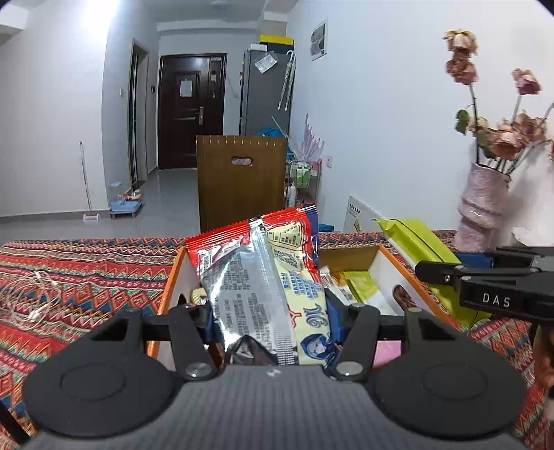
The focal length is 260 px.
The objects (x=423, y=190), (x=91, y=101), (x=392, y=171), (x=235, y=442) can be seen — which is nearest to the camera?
(x=235, y=442)

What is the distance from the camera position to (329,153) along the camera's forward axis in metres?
1.766

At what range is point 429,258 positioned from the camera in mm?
193

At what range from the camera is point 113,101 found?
2.087m

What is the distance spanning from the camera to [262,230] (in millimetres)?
146

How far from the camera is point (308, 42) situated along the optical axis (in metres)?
1.968

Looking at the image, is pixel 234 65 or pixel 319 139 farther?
pixel 234 65

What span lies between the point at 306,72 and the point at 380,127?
4.497 ft

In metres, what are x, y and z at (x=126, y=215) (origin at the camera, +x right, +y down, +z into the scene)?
(-1.533, -0.158, 2.365)

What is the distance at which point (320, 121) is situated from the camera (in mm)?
1903

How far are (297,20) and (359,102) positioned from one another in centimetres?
188.1

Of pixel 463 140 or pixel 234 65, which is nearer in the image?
pixel 463 140

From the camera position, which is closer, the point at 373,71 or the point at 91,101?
the point at 373,71

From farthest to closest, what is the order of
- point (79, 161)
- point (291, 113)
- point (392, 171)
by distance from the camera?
1. point (291, 113)
2. point (79, 161)
3. point (392, 171)

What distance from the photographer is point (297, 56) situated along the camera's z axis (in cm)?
230.3

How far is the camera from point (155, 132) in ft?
12.783

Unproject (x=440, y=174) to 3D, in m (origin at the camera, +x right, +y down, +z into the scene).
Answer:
(0.604, -0.205, 0.792)

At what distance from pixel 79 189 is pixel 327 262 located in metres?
2.726

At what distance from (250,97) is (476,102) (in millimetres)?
2434

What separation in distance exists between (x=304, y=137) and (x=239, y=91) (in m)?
2.415

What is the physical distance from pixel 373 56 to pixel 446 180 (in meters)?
0.824

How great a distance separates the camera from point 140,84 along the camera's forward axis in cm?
293.9

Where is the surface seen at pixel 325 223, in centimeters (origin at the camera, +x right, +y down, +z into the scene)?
(37.1, -5.3, 187.4)
